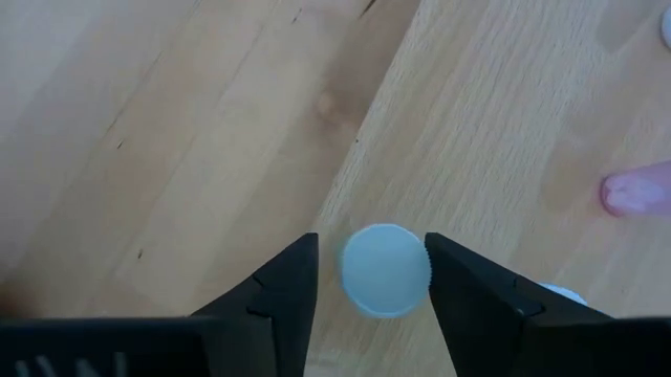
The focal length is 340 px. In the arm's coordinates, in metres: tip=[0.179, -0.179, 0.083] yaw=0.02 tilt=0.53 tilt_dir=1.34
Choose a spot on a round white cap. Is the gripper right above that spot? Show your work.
Round white cap: at (387, 269)
Spot straight below the gripper: (369, 250)
Error right in the picture ~ 0.001 m
Error up in the picture ~ -0.005 m
Picture right, in the arm's axes = (cos(yaw), sin(yaw)) = (cos(0.02), sin(0.02)) = (1.000, 0.020)
Picture up, in the arm's axes = (-sin(yaw), cos(yaw)) = (-0.020, 1.000)
Move = error right * picture right + error up * picture up = 0.001 * (1.000, 0.020) + (-0.005) * (-0.020, 1.000) = (0.001, -0.005) m
Goal = tip + move = (0.179, -0.179) + (0.001, -0.005) = (0.180, -0.184) m
Distance to move = sqrt(0.001**2 + (-0.005)**2) = 0.005 m
Lined up (within 0.02 m)? 0.005 < 0.02, so yes
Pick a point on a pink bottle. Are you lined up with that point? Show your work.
Pink bottle: at (634, 193)
Spot straight below the gripper: (369, 250)
Error right in the picture ~ 0.131 m
Error up in the picture ~ 0.024 m
Picture right, in the arm's axes = (cos(yaw), sin(yaw)) = (cos(0.02), sin(0.02)) = (1.000, 0.020)
Picture up, in the arm's axes = (-sin(yaw), cos(yaw)) = (-0.020, 1.000)
Move = error right * picture right + error up * picture up = 0.131 * (1.000, 0.020) + 0.024 * (-0.020, 1.000) = (0.131, 0.027) m
Goal = tip + move = (0.179, -0.179) + (0.131, 0.027) = (0.310, -0.152) m
Distance to move = sqrt(0.131**2 + 0.027**2) = 0.134 m
Lined up (within 0.02 m)? 0.134 >= 0.02, so no
